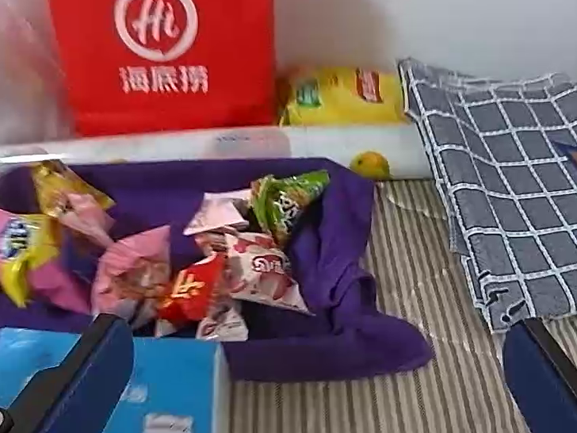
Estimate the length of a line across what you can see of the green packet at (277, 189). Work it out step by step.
True span ~ 4.5 cm
Edge pixels: (260, 177), (305, 210)
Span in pixels = sqrt((305 - 260)**2 + (210 - 177)**2) = 56 px
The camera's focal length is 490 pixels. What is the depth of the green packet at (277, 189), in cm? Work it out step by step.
Depth = focal length * true span / span in pixels = 490 * 4.5 / 56 = 39.4 cm
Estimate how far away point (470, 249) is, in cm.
36.7
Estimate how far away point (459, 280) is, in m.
0.388
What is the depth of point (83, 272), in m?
0.331
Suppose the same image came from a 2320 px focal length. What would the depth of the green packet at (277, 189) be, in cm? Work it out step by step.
Depth = focal length * true span / span in pixels = 2320 * 4.5 / 56 = 186.4 cm
